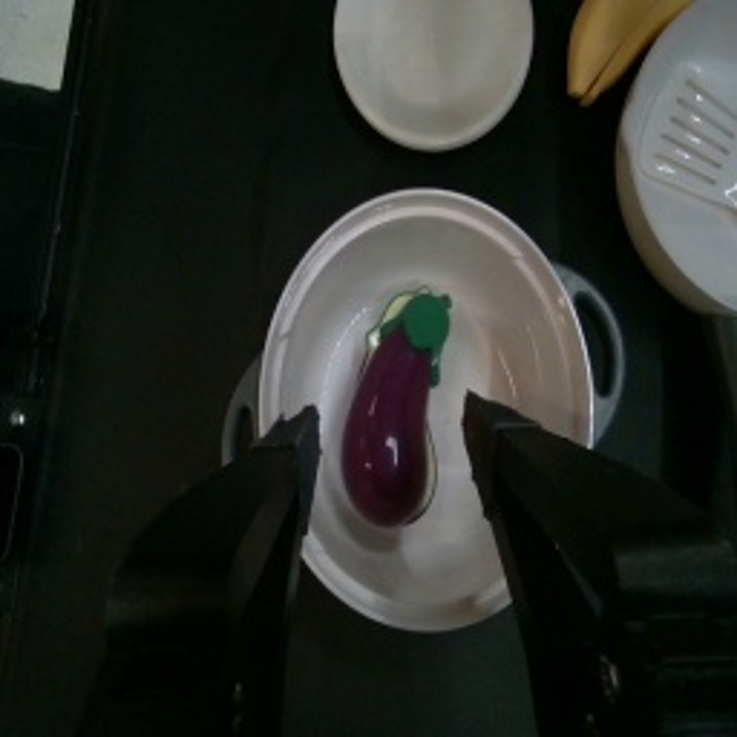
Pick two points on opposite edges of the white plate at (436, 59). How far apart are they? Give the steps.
Real span ~ 9.5 cm
Edges: (341, 76), (525, 76)
Span in the image = 525 - 341 = 184 px
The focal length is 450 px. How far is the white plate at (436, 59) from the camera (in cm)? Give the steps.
Distance = focal length * real span / span in the image = 450 * 9.5 / 184 = 23.2 cm
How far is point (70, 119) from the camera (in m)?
0.250
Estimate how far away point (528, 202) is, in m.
0.233
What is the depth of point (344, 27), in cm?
24.7
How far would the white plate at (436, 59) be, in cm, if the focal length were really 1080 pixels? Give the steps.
Distance = focal length * real span / span in the image = 1080 * 9.5 / 184 = 55.8 cm
